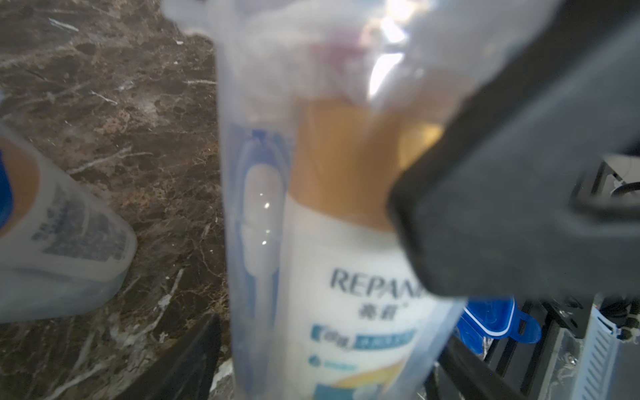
how far is the white bottle seen at [67, 243] off the gripper line vertically in the hand cam
Roughly is fine. Use a full sentence.
In end-effector coordinates, the vertical delta from the gripper's pointing axis to the white bottle seen at [67, 243] is 2 centimetres up.
Estimate how far the white bottle seen at [67, 243] sits to the left or right of the gripper tips. Roughly is fine. Use a full sentence.
In the left-right direction, the white bottle seen at [67, 243] is displaced from the claw by 12 centimetres left.
Determine if the end effector, advanced 5 centimetres along its pointing direction, would still be short of the white bottle seen at [67, 243].
No
